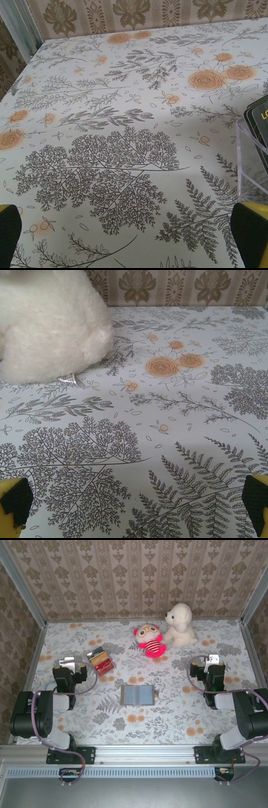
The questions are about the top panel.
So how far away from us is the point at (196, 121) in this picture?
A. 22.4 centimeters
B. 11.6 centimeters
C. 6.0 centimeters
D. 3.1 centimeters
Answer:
A.
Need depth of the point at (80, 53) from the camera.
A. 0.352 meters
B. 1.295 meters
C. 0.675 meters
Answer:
A.
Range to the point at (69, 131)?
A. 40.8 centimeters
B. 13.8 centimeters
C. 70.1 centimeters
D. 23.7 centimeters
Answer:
D.
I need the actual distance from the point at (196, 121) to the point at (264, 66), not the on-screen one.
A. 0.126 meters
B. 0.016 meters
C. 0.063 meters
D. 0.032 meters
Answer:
A.
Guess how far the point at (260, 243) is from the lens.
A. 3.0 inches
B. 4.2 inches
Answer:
A.
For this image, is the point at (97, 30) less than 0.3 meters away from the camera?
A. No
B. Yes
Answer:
A.
